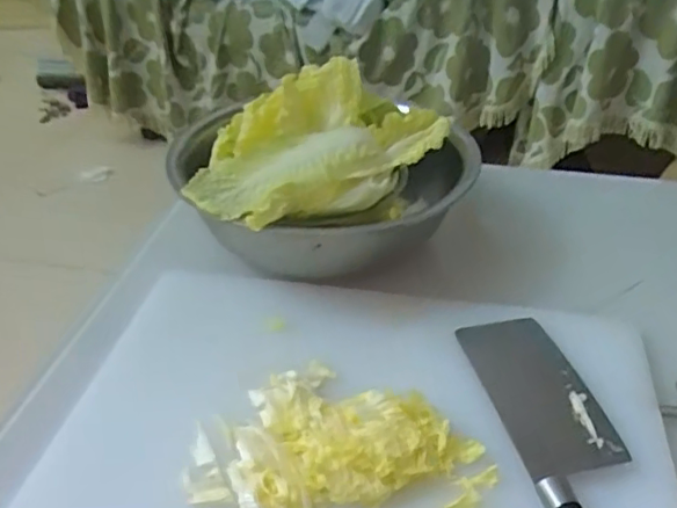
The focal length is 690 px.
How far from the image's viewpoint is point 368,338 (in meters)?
0.65

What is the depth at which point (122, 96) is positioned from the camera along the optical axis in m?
1.92

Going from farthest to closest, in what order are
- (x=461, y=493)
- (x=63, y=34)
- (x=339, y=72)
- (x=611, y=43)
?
(x=63, y=34) > (x=611, y=43) > (x=339, y=72) > (x=461, y=493)

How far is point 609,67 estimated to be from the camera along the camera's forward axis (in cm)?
138.4

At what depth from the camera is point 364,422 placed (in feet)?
1.66

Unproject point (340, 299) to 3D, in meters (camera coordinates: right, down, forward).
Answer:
(0.002, 0.044, 0.667)

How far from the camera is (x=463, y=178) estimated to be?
2.198ft

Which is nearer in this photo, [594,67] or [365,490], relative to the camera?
[365,490]

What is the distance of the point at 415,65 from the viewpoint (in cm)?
153.9

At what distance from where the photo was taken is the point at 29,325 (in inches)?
58.39

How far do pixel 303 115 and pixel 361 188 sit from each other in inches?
5.27

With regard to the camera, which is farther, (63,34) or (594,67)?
(63,34)

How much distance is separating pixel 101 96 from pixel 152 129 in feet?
0.52

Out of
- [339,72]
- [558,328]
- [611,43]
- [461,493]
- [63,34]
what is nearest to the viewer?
[461,493]

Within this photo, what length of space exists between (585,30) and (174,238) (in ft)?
3.35

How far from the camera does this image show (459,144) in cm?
70.5

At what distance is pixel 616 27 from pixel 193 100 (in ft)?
3.39

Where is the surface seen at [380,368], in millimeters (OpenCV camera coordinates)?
(39, 106, 644)

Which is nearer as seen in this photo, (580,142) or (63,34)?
(580,142)

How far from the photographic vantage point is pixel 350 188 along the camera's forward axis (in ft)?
2.21

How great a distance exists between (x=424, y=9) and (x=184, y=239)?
2.978 feet

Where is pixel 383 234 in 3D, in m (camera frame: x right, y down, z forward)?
(0.040, -0.017, 0.621)

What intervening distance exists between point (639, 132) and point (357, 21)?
62.7cm
